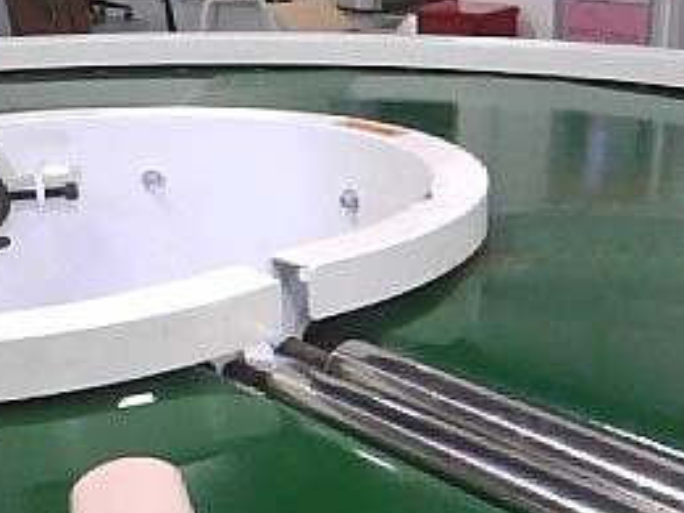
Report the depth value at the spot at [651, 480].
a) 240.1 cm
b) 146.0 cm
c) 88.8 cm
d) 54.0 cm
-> d) 54.0 cm
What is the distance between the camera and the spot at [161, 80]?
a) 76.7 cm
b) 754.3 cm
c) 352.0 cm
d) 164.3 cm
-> d) 164.3 cm
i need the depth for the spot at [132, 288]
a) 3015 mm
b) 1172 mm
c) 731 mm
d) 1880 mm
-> b) 1172 mm
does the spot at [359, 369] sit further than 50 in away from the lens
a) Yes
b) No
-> b) No
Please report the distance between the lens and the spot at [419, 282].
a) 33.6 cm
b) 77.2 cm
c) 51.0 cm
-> b) 77.2 cm
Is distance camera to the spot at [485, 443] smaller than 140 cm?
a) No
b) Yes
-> b) Yes
